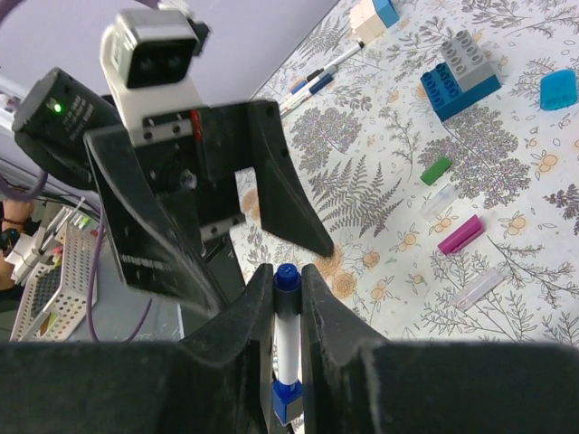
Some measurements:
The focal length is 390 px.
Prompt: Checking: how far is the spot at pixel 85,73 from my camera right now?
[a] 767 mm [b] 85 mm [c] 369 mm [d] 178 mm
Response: a

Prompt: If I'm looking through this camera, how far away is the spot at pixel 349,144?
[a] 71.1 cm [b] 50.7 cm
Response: b

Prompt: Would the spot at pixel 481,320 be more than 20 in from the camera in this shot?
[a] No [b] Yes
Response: a

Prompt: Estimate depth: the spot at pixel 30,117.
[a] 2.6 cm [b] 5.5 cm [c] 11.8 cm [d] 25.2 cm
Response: d

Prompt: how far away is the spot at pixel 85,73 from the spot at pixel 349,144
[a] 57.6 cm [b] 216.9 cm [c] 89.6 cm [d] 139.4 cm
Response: a

